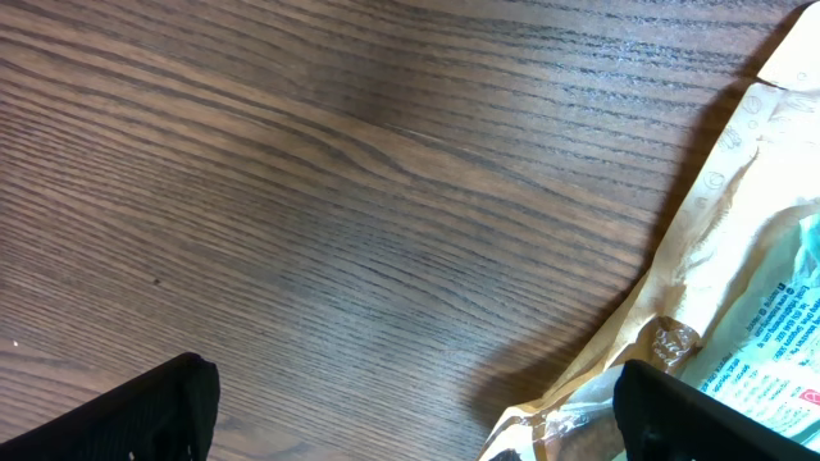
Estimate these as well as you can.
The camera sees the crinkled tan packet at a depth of 13.7 centimetres.
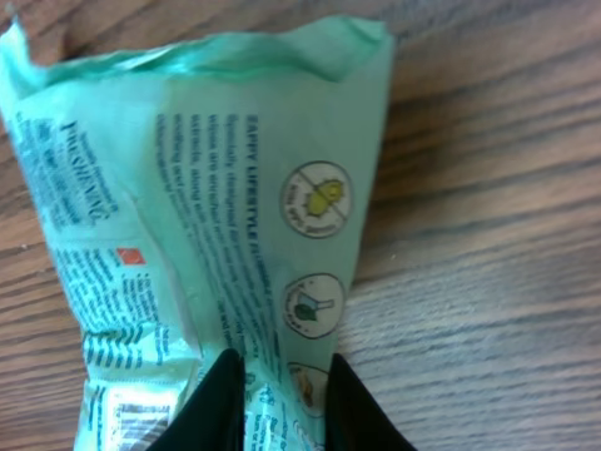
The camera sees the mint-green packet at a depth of 7.2 centimetres.
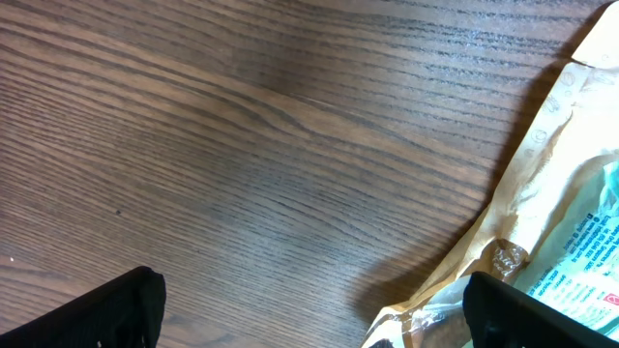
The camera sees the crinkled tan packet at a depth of 13.7 centimetres.
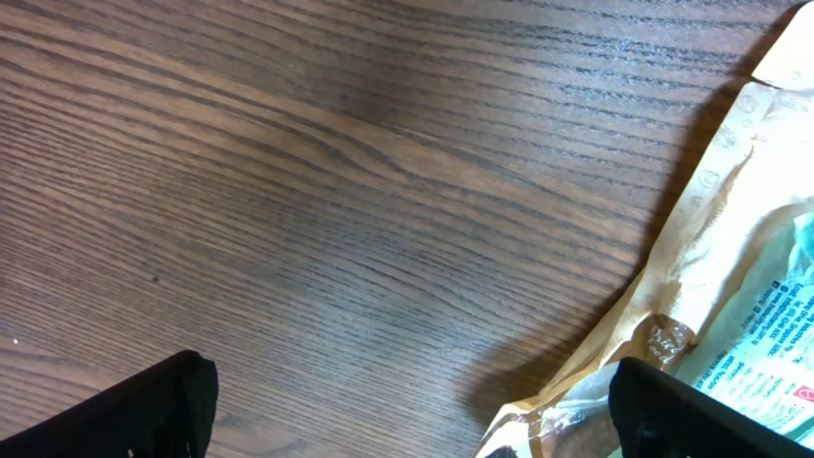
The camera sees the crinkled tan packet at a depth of 13.7 centimetres.
